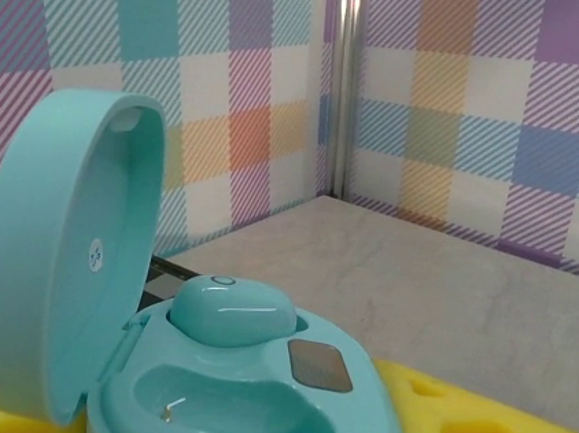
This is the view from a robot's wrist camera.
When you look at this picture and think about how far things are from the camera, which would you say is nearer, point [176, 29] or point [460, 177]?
point [176, 29]
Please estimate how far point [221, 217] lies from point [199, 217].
4.6cm
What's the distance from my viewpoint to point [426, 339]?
57.2cm
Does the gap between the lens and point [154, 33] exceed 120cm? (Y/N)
N
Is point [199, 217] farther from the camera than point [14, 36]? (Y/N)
Y
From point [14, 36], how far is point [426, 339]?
52.0cm
